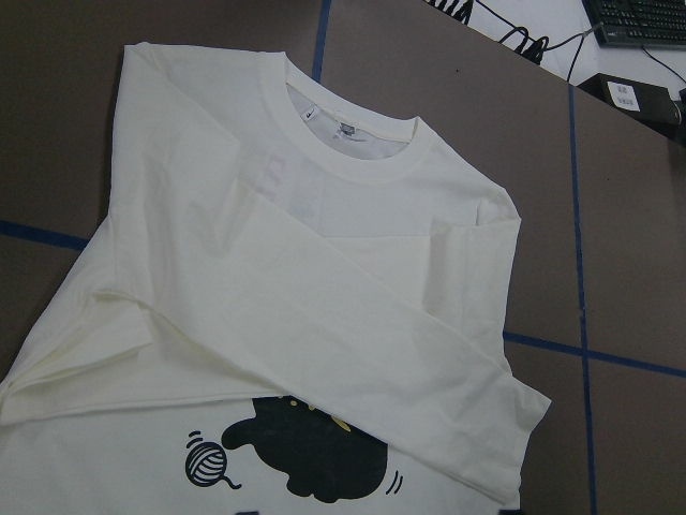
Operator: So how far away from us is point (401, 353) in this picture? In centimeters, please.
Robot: 47.9 centimetres from the camera.
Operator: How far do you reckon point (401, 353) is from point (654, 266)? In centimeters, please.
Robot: Close to 48.9 centimetres.
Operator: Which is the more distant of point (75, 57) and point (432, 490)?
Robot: Point (432, 490).
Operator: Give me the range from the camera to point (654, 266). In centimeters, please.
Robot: Around 73.9 centimetres.
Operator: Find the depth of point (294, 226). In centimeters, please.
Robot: About 45.9 centimetres from the camera.
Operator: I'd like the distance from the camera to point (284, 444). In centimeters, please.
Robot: It's 40.7 centimetres away.
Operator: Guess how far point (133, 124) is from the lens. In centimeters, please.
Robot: 41.1 centimetres from the camera.
